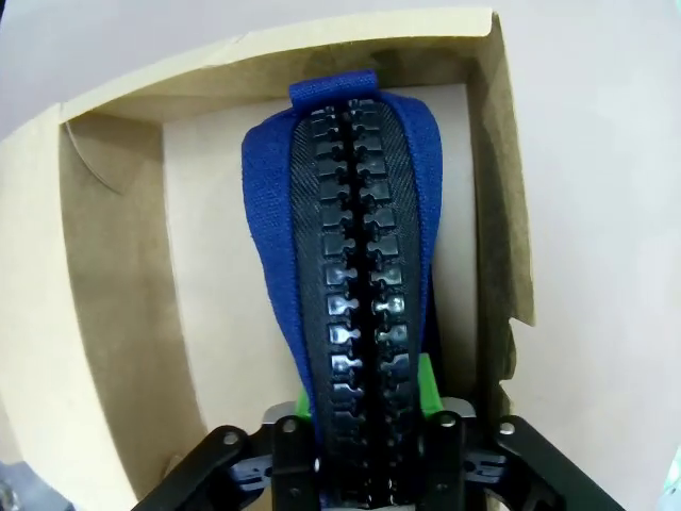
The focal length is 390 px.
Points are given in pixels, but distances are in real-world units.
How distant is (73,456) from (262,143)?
210 millimetres

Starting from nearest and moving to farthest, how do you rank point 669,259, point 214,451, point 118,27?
1. point 214,451
2. point 669,259
3. point 118,27

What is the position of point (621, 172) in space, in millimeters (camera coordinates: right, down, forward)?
(159, -50, 173)

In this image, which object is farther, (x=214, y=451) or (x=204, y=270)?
(x=204, y=270)

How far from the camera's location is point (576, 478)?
0.08 meters

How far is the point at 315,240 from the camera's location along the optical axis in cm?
10.6

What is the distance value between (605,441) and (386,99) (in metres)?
0.25

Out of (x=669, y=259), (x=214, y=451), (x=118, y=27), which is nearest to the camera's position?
(x=214, y=451)

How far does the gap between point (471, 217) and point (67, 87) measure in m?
0.31

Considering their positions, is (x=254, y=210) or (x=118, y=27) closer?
(x=254, y=210)

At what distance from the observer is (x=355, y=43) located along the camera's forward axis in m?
0.11

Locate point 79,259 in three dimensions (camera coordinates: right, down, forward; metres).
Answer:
(-0.123, -0.001, 0.153)

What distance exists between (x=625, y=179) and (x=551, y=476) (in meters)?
0.17

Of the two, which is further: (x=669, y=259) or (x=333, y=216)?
(x=669, y=259)

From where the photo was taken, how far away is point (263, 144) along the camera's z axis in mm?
114

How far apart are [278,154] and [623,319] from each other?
21.1 centimetres

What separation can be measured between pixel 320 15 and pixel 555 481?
237 millimetres

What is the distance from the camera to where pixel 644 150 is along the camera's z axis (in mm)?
168

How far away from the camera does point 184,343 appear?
9.19 inches

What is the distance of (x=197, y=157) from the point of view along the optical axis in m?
0.21

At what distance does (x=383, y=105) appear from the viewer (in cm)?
11.2

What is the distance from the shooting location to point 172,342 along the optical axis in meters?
0.22

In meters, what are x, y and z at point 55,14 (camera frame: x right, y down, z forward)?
(-0.255, -0.221, 0.221)
